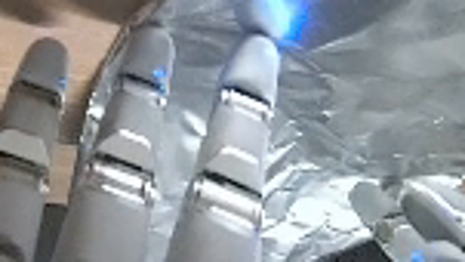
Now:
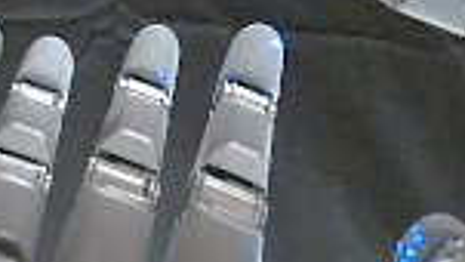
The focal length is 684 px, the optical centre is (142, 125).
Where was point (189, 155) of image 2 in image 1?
out of view
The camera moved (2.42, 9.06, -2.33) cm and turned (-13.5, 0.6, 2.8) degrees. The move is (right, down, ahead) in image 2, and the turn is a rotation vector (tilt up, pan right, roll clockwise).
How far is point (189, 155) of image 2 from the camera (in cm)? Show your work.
Same point in image 1: out of view, so can't triangulate
Depth ≈ 66.7 cm
